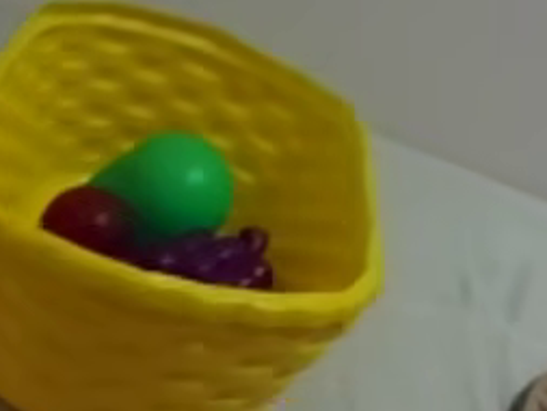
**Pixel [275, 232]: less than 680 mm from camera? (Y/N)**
Y.

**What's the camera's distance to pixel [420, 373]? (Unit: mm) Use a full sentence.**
The estimated depth of pixel [420, 373] from the camera is 464 mm.

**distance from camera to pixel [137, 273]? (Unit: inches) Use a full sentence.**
The distance from the camera to pixel [137, 273] is 11.1 in.

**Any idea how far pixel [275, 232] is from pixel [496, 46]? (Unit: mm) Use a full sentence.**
The real-world distance between pixel [275, 232] and pixel [496, 46] is approximately 305 mm.

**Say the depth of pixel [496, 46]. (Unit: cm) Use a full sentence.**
Looking through the camera, pixel [496, 46] is about 66.2 cm away.

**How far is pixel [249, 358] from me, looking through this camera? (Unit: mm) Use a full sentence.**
From where the picture was taken, pixel [249, 358] is about 315 mm away.

